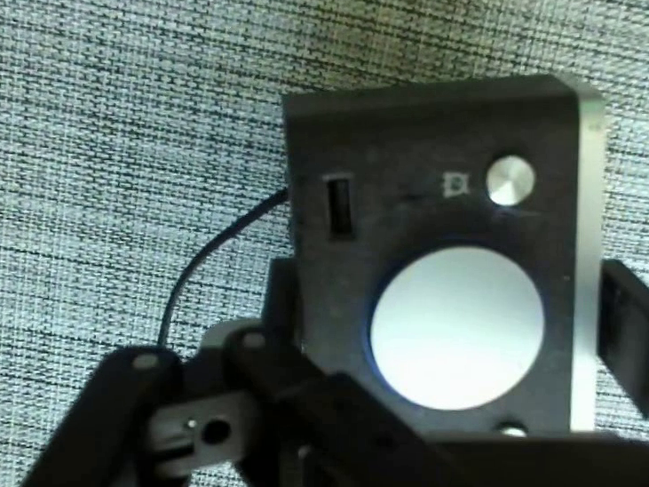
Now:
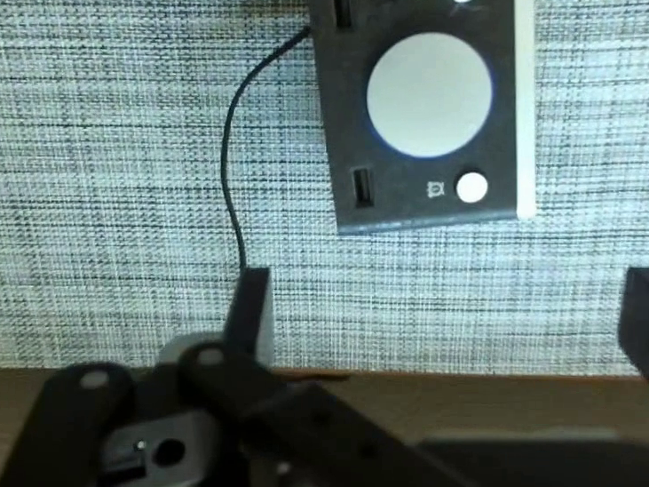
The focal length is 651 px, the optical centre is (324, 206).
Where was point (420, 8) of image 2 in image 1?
[450, 211]
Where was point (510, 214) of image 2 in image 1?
hidden
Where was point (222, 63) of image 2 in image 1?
[170, 201]
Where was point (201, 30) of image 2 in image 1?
[152, 158]
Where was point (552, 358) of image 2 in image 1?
out of view
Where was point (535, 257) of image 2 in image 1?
out of view
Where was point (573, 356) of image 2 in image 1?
out of view
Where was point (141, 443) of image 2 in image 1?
on the gripper
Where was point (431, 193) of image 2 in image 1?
hidden
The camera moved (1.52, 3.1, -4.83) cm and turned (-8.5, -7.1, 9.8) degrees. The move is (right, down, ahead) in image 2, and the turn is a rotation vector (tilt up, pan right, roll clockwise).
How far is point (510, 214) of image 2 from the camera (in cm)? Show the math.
Same point in image 1: hidden, so can't triangulate
Estimated depth ≈ 21.8 cm
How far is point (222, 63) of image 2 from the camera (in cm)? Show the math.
Same point in image 1: (170, 201)
Lens distortion: small
Corrected for the turn = (170, 201) rotated by (8.5, 7.1, -9.8) degrees = (245, 124)
Shift in y = 124 - 63 = 61 px
Pixels from centre = 124 - 206 = -82 px
Depth = (focal length × move down - pixels from centre × move ahead) / shift = (651 × 3.1 - (-82) × (-4.83)) / 61 = (2018.1 - 396.06) / 61 = 1622.04 / 61 = 26.6 cm
